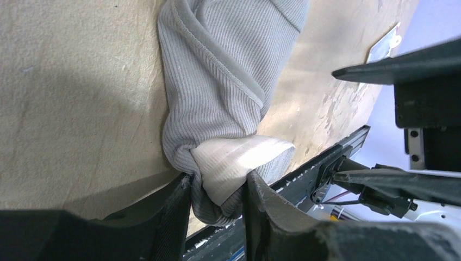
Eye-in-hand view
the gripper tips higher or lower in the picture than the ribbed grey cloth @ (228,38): lower
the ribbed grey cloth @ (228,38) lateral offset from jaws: right by 0.5 centimetres
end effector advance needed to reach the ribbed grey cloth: 3.7 centimetres
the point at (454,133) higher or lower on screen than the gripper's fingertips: higher
